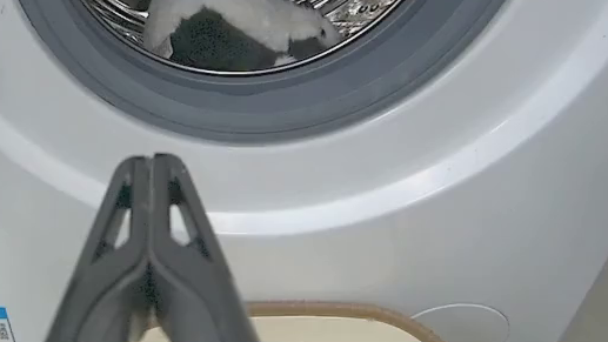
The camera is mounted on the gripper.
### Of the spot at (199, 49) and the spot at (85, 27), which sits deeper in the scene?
the spot at (199, 49)

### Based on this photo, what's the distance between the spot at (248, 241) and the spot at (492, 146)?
about 198 millimetres

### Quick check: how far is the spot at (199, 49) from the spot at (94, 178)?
about 164 millimetres

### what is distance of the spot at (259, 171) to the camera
about 467 millimetres

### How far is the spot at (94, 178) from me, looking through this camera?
about 441 millimetres

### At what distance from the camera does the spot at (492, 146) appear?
about 475 millimetres

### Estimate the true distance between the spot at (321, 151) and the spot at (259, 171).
about 51 millimetres

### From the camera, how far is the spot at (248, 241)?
about 486 millimetres

